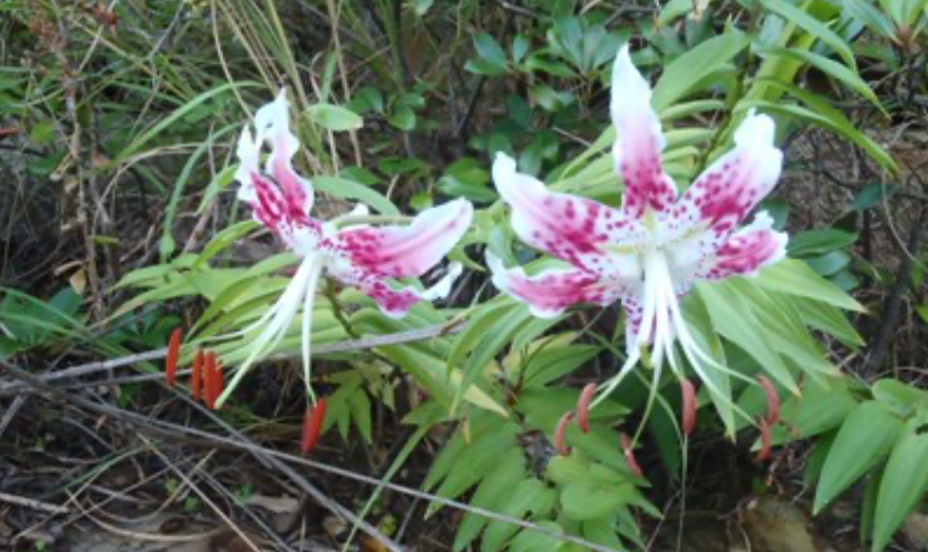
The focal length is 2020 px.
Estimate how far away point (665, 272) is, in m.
0.82
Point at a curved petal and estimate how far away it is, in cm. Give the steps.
Position in the image: (637, 142)
Endpoints: (622, 48), (650, 208)
Apparent size = √((650 − 622)² + (208 − 48)²) = 162 px
Physical size ≈ 6.1 cm
Depth = focal length × physical size ÷ apparent size = 2020 × 6.1 ÷ 162 = 76.1 cm
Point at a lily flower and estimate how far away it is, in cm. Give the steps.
Position in the image: (646, 231)
Endpoints: (508, 294), (781, 163)
Apparent size = √((781 − 508)² + (294 − 163)²) = 303 px
Physical size ≈ 12.0 cm
Depth = focal length × physical size ÷ apparent size = 2020 × 12.0 ÷ 303 = 80.0 cm
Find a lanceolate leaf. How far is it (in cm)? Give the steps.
Position in the image: (857, 449)
Endpoints: (814, 509), (885, 408)
Apparent size = √((885 − 814)² + (509 − 408)²) = 123 px
Physical size ≈ 5.6 cm
Depth = focal length × physical size ÷ apparent size = 2020 × 5.6 ÷ 123 = 92.0 cm
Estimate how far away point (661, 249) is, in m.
0.82
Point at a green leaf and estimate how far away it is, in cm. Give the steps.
Position in the image: (823, 118)
Endpoints: (756, 80), (897, 167)
Apparent size = √((897 − 756)² + (167 − 80)²) = 166 px
Physical size ≈ 6.9 cm
Depth = focal length × physical size ÷ apparent size = 2020 × 6.9 ÷ 166 = 84.0 cm
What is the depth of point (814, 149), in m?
1.13
